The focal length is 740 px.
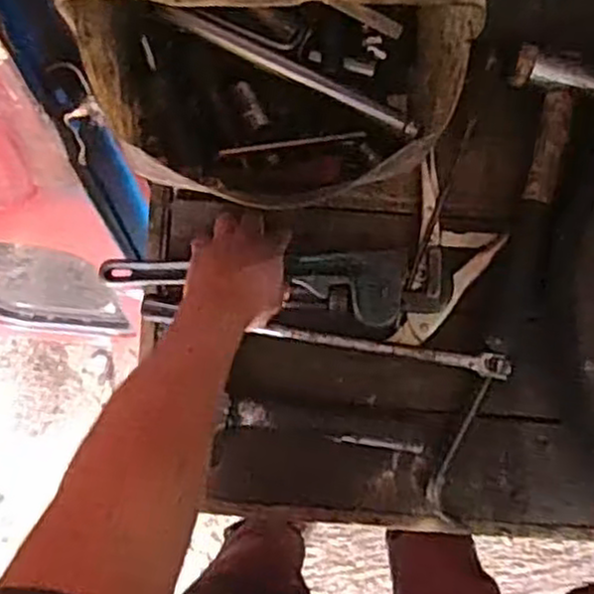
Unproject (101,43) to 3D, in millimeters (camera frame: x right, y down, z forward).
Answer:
(-159, -206, 575)

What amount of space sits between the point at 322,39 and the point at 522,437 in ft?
1.41

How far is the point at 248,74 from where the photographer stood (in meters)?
0.69

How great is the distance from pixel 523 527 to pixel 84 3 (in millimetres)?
629

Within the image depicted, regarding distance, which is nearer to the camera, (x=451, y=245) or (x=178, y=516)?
(x=178, y=516)

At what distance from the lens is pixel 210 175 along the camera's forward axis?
0.68m

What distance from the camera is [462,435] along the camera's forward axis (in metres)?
0.73

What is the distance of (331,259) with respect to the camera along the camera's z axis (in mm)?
719

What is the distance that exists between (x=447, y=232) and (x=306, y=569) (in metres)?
0.85

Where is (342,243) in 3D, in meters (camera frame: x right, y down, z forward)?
(0.045, -0.053, 0.726)

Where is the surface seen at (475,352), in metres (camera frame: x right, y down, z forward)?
(0.170, 0.050, 0.723)

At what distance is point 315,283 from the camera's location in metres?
0.72

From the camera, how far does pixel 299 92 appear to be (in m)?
0.69

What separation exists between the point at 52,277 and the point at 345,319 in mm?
1062

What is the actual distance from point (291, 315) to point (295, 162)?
145mm

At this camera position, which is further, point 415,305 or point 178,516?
point 415,305

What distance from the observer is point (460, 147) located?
0.73 metres

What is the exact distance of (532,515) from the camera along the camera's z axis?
0.76 meters

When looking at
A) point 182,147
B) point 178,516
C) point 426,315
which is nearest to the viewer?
point 178,516

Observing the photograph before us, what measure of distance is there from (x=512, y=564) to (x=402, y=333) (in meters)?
0.84

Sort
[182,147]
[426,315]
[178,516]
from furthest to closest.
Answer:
[426,315]
[182,147]
[178,516]

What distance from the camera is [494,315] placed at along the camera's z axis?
0.73 m
